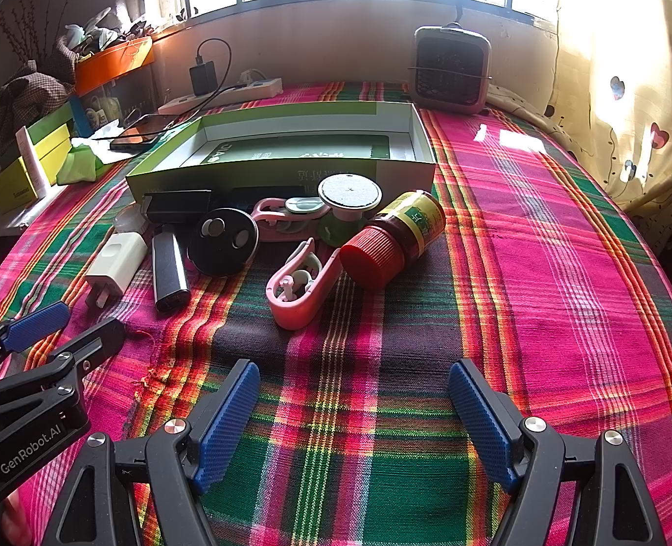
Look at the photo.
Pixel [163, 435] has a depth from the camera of 6.4 centimeters.
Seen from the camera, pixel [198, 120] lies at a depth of 29.3 centimeters.
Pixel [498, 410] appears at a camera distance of 7.2 centimeters.
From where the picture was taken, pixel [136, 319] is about 14.2 centimeters away.
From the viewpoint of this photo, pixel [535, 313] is 13.2 centimeters away.
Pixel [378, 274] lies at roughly 13.5 centimeters from the camera.
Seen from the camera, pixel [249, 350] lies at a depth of 12.8 centimeters.
